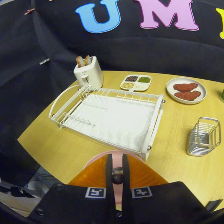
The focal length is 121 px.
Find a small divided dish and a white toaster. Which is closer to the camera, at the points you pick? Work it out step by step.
Small divided dish: at (136, 82), depth ≈ 64.6 cm
White toaster: at (88, 72), depth ≈ 57.4 cm
Compare the depths: 57.4 < 64.6
Closer to the camera: white toaster
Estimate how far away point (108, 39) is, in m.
0.690
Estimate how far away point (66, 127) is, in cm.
49.3
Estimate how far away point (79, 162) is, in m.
0.366
